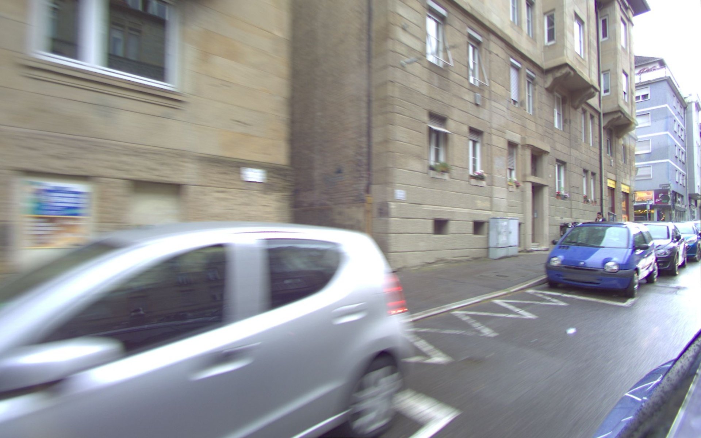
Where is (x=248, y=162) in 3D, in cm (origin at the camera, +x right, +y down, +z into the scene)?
(-176, -91, 658)

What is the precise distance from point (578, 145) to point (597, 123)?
418 cm

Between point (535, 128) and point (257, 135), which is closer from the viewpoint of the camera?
point (257, 135)

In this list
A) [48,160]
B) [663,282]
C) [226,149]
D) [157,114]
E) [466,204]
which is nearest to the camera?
[48,160]

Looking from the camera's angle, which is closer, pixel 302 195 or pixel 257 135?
pixel 257 135

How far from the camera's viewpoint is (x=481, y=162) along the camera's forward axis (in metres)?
12.5

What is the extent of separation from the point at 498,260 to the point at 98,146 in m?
10.7

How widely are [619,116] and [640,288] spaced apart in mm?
18518

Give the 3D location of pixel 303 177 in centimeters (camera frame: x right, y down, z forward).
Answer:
(-143, -121, 1213)

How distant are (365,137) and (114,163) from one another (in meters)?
6.22

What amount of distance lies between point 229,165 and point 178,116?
1.08 meters

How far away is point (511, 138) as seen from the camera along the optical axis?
44.7 ft

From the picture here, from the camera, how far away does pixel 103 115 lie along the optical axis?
5.19m

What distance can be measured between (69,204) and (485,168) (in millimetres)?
11433

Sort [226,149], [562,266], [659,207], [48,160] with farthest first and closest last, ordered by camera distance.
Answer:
[659,207] → [562,266] → [226,149] → [48,160]

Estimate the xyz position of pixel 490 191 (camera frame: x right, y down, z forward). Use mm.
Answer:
(4956, -758, 12422)

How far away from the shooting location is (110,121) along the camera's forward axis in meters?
5.24

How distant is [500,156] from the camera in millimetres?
12842

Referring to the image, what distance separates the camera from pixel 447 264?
34.2 ft

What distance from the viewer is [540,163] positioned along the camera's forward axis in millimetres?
15393

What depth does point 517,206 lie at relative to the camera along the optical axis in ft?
44.7

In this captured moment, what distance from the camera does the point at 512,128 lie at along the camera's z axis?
13.7m

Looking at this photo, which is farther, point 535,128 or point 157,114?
point 535,128
